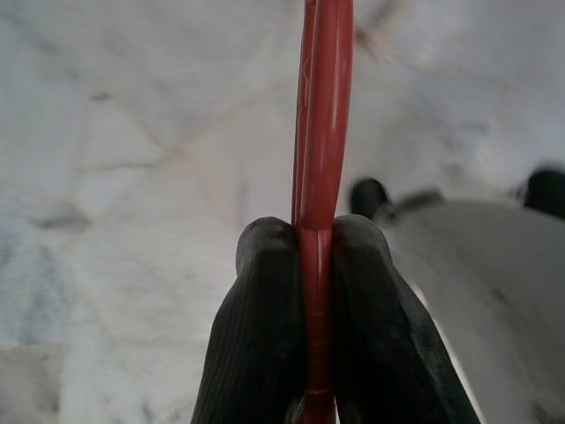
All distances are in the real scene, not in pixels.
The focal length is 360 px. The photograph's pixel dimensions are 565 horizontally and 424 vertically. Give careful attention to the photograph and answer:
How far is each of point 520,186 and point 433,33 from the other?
293mm

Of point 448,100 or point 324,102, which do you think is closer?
point 324,102

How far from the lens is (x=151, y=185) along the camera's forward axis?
644mm

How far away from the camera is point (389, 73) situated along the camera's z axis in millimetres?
595

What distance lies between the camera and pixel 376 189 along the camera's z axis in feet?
1.963

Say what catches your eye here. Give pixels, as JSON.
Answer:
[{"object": "red plastic hanger", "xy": [322, 116]}]

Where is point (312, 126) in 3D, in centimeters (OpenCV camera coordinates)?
(0.6, -1.8, 7.5)

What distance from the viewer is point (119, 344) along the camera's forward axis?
2.240ft

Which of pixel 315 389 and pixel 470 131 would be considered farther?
pixel 470 131

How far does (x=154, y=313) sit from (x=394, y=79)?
0.594m

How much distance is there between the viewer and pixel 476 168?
1.974ft

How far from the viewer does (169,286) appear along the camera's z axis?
2.171 feet

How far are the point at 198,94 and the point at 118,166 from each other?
0.637 ft

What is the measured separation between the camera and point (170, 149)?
0.634 m

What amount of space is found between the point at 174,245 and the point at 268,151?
9.45 inches

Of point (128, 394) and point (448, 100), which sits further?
point (128, 394)

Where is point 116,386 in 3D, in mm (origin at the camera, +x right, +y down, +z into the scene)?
(-321, 339, 692)

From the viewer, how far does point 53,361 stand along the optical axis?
0.697 m
